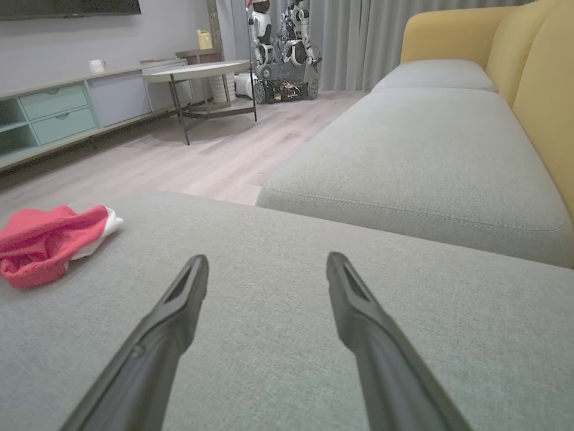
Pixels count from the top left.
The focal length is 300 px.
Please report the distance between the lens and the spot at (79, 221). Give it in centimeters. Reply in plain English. The camera is 38cm from the spot at (79, 221).
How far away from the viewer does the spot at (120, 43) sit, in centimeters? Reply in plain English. 253cm or so.
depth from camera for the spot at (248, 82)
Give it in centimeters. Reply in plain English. Maybe 347cm.
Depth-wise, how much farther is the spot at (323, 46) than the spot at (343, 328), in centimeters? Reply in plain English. Approximately 348cm.
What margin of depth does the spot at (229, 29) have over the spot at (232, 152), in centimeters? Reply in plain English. By about 188cm.
